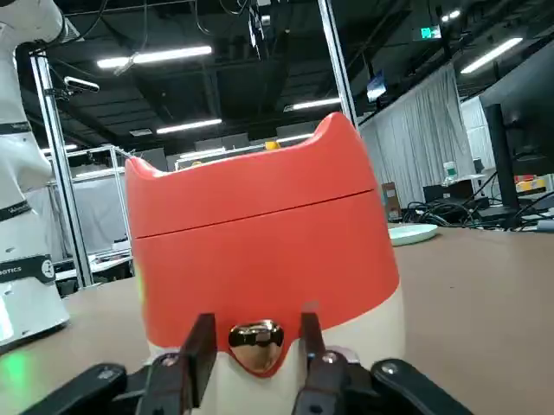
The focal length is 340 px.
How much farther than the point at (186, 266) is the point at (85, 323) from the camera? 0.482 meters.
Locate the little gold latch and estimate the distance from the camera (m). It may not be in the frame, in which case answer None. (257, 340), 0.150 meters
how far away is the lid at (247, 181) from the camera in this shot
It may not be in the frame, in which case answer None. 0.159 meters.
